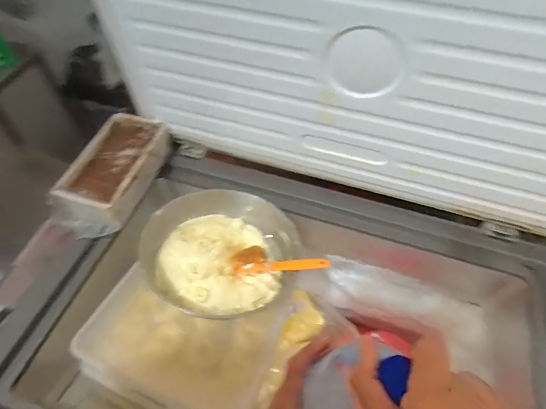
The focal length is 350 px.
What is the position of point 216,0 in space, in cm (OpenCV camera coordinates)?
(-7.0, -25.4, 43.1)

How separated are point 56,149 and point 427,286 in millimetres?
1477

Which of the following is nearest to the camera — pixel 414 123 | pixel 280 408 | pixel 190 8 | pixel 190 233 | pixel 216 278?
pixel 280 408

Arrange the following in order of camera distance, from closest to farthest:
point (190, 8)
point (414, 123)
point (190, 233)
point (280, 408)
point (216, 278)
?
point (280, 408), point (190, 8), point (414, 123), point (216, 278), point (190, 233)

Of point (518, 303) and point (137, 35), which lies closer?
point (137, 35)

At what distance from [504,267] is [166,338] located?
1.859 ft

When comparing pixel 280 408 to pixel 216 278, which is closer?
pixel 280 408

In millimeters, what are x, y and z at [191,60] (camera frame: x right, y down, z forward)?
(-122, -216, 520)

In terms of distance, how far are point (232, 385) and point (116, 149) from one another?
44.4 cm

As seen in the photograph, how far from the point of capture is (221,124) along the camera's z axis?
0.62m

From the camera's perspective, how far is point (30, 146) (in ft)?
4.51

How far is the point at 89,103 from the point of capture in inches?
47.54

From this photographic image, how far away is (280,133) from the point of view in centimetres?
59.8

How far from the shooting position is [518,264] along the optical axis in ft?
1.92

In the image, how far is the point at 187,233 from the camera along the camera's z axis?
61.4 cm

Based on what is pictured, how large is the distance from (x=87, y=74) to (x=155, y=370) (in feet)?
2.98

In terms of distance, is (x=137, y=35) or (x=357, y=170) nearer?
(x=137, y=35)

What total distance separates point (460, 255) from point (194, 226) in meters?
0.47

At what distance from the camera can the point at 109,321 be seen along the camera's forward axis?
55.5 cm

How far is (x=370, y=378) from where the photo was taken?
0.727 ft

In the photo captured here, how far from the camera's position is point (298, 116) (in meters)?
0.55

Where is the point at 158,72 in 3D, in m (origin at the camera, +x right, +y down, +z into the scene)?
(-0.181, -0.208, 0.547)

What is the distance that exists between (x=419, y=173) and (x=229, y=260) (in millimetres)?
341
